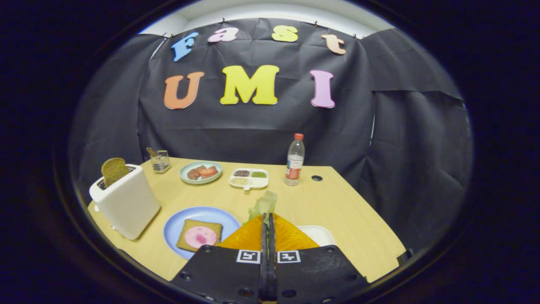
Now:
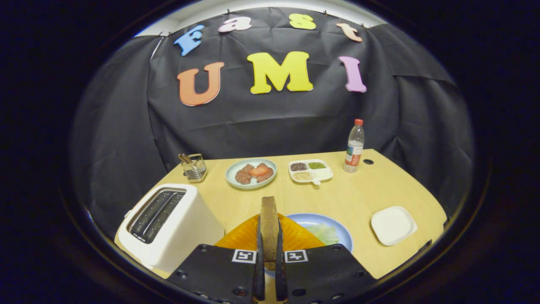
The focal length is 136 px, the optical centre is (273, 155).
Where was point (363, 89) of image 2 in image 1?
[331, 105]
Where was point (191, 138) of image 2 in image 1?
[167, 137]
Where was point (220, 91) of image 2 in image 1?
[196, 98]
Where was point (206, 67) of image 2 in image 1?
[189, 75]
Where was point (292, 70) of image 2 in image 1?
[259, 84]
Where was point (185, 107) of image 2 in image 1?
[166, 109]
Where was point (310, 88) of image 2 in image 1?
[274, 101]
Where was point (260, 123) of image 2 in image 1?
[223, 131]
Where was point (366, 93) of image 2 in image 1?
[335, 109]
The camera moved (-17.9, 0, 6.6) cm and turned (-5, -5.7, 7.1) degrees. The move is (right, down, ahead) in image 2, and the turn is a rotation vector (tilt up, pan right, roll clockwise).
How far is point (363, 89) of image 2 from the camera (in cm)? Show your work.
Match in image 1: (331, 105)
Lens distortion: too large to triangulate
Depth ≈ 64.7 cm
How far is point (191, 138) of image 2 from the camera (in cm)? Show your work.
Match in image 1: (167, 137)
Lens distortion: too large to triangulate
Depth ≈ 72.0 cm
